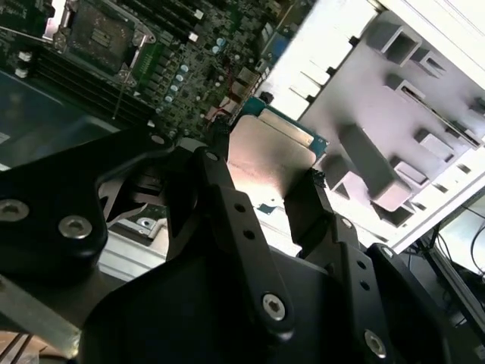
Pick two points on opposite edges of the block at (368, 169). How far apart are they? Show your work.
True span ≈ 2.9 cm
Edges: (361, 176), (383, 157)
Span in the image = √((383 - 361)² + (176 - 157)²) = 29 px
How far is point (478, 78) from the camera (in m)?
0.354
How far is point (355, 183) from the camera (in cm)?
43.3
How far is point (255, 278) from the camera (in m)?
0.066
